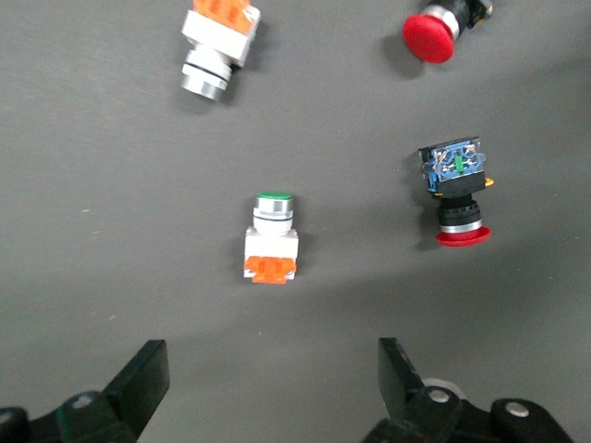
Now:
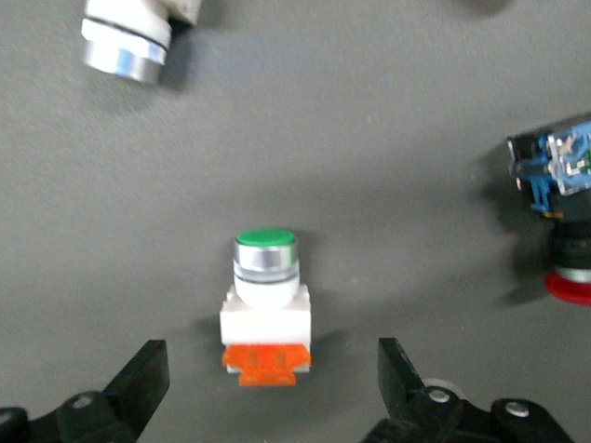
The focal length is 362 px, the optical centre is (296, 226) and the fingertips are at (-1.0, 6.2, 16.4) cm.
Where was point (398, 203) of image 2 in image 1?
[353, 183]
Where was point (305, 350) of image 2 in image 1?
[293, 262]
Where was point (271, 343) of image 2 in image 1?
[273, 257]
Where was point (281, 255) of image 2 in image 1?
[283, 204]
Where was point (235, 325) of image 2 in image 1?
[253, 244]
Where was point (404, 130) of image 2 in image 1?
[359, 139]
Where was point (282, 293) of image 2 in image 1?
[281, 227]
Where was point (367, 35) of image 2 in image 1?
[341, 83]
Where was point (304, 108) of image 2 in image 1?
[302, 121]
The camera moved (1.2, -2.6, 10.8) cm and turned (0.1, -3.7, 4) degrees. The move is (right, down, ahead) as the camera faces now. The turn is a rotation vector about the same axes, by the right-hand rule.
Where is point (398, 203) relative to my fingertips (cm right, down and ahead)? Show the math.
Match in image 1: (353, 183)
Lens distortion: small
Corrected for the turn = (353, 183) rotated by (-0.1, 3.7, -4) degrees = (374, 178)
Disparity in y = 178 - 203 = -25 px
Pixels from centre = 178 - 226 = -48 px
Depth = (focal length × move down - pixels from centre × move ahead) / disparity = (362 × (-2.6) - (-48) × 10.8) / (-25) = (-941.2 - (-518.4)) / (-25) = -422.8 / (-25) = 16.9 cm
Right of the camera = (x - centre x) × depth / focal length = (398 - 296) × 16.9 / 362 = 4.8 cm
Down from the camera = (y - centre y) × depth / focal length = (203 - 226) × 16.9 / 362 = -1.1 cm
Offset = (right, down, depth) - fingertips = (4.8, -1.1, 16.9) - (-1.0, 6.2, 16.4) = (5.8, -7.3, 0.5) cm
If I closed now, would that point be between the fingertips? no
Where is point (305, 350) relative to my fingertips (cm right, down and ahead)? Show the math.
Match in image 1: (293, 262)
Lens distortion: small
Corrected for the turn = (293, 262) rotated by (-0.1, 3.7, -4) degrees = (319, 262)
Disparity in y = 262 - 350 = -88 px
Pixels from centre = 262 - 226 = 36 px
Depth = (focal length × move down - pixels from centre × move ahead) / disparity = (362 × (-2.6) - 36 × 10.8) / (-88) = (-941.2 - 388.8) / (-88) = -1330 / (-88) = 15.1 cm
Right of the camera = (x - centre x) × depth / focal length = (305 - 296) × 15.1 / 362 = 0.4 cm
Down from the camera = (y - centre y) × depth / focal length = (350 - 226) × 15.1 / 362 = 5.2 cm
Offset = (right, down, depth) - fingertips = (0.4, 5.2, 15.1) - (-1.0, 6.2, 16.4) = (1.4, -1.0, -1.3) cm
If I closed now, would that point be between the fingertips? maybe
